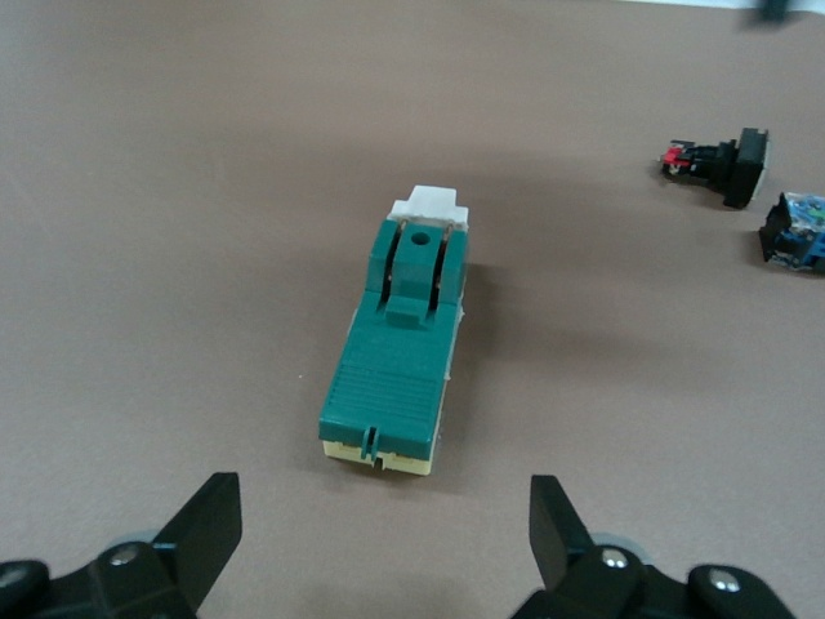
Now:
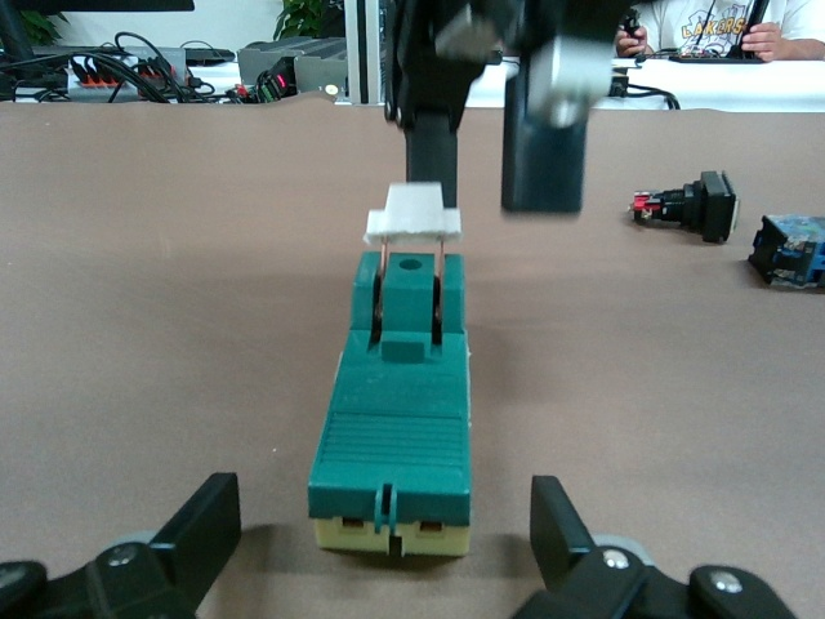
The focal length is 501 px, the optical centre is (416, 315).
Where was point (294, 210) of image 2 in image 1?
[335, 131]
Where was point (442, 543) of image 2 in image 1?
[411, 466]
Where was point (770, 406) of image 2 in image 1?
[709, 386]
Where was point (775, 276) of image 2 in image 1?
[774, 255]
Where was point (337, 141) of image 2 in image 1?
[385, 38]
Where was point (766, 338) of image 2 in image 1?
[736, 320]
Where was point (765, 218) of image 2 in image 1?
[782, 195]
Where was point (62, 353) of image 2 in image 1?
[138, 271]
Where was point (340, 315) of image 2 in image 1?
[364, 255]
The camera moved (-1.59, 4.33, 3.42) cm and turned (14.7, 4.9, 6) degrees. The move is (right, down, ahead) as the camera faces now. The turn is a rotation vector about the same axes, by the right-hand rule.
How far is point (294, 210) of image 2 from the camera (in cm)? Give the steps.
Same point in image 1: (335, 131)
Lens distortion: small
Without the rotation = (335, 131) rotated by (-14.7, -4.9, -6) degrees = (284, 276)
Disparity in y = 276 − 210 = 66 px
Pixels from centre = 276 − 315 = -39 px
Depth = (focal length × move down − pixels from centre × move ahead) / disparity = (501 × 4.33 − (-39) × 3.42) / 66 = (2169.33 − (-133.38)) / 66 = 2302.71 / 66 = 34.9 cm
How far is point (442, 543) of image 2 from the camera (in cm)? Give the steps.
Same point in image 1: (411, 466)
Lens distortion: small
Without the rotation = (411, 466) rotated by (-14.7, -4.9, -6) degrees = (390, 624)
Disparity in y = 624 − 543 = 81 px
Pixels from centre = 624 − 315 = 309 px
Depth = (focal length × move down − pixels from centre × move ahead) / disparity = (501 × 4.33 − 309 × 3.42) / 81 = (2169.33 − 1056.78) / 81 = 1112.55 / 81 = 13.7 cm
